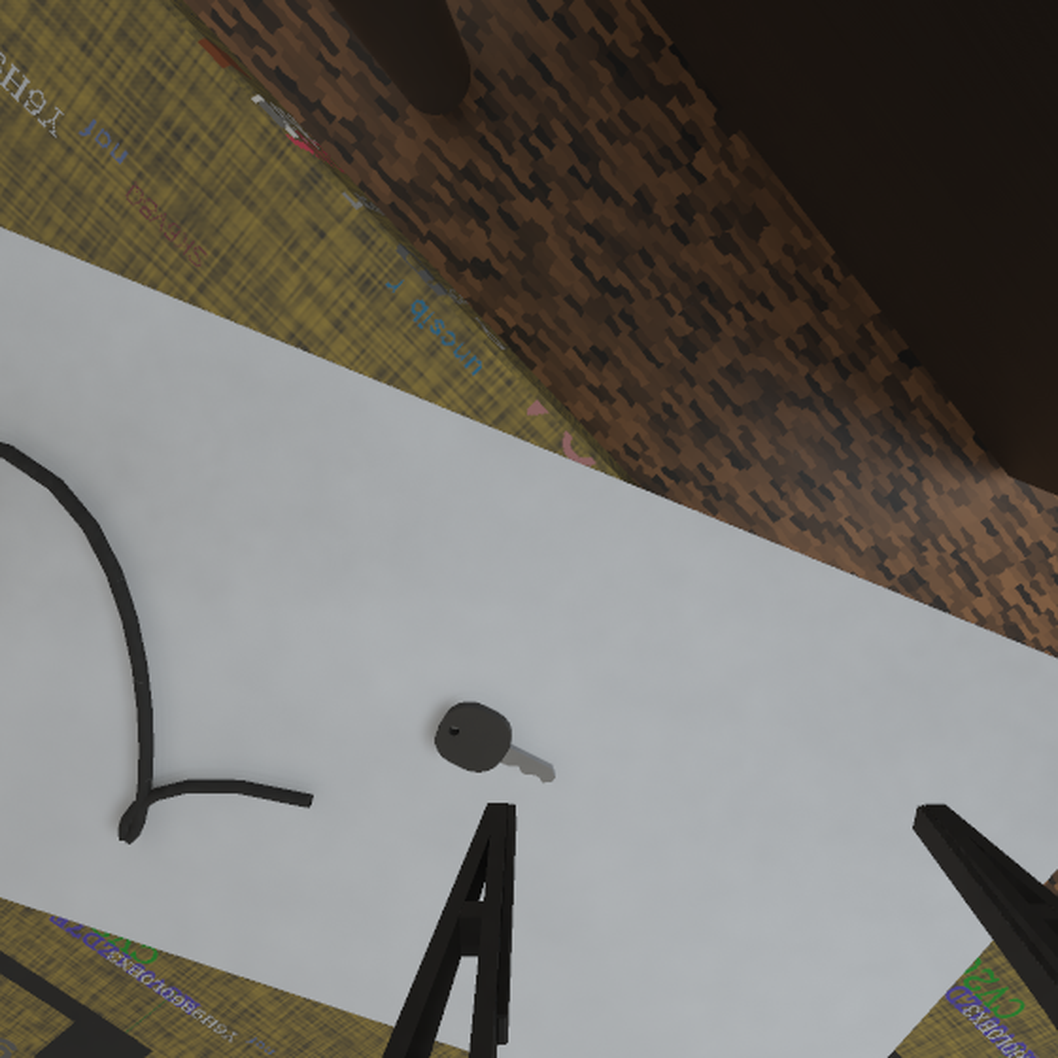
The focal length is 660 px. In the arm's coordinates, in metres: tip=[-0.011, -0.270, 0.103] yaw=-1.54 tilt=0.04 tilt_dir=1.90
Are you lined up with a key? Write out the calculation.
Key: pixel (484, 741)
Going straight down, the gripper lands at: (644, 572)
Gap right in the picture: about -0.056 m
Gap up in the picture: about -0.067 m
Picture right, in the arm's axes = (cos(yaw), sin(yaw)) = (cos(-1.54), sin(-1.54)) = (0.031, -1.000)
Picture up, in the arm's axes = (-sin(yaw), cos(yaw)) = (1.000, 0.031)
Move = gap right * picture right + gap up * picture up = -0.056 * (0.031, -1.000) + (-0.067) * (1.000, 0.031) = (-0.069, 0.054) m
Target = tip + move = (-0.011, -0.270) + (-0.069, 0.054) = (-0.080, -0.216) m
Distance to move = sqrt((-0.069)^2 + 0.054^2) = 0.088 m
Lined up (within 0.02 m)? 0.088 >= 0.02, so no
